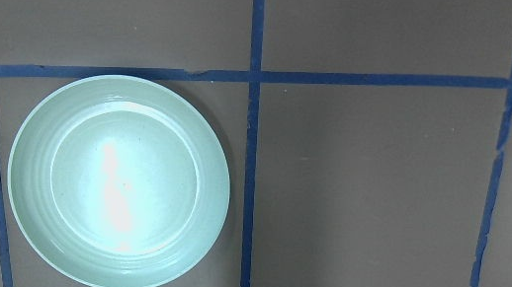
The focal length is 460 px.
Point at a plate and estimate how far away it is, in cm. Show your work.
Location: (118, 171)
Endpoints: (8, 182), (228, 182)
Span in the image = 228 - 8 = 220 px
Actual span ~ 19.5 cm
Depth = focal length * actual span / span in the image = 460 * 19.5 / 220 = 40.8 cm
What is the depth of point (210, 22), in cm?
39.8
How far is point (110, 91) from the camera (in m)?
0.397
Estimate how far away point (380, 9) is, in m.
0.399
